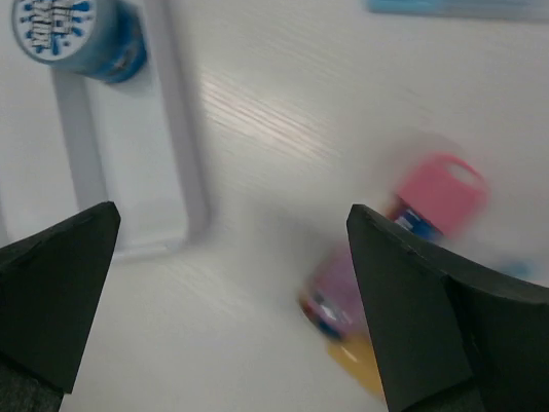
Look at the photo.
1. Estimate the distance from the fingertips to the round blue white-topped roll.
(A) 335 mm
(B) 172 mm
B
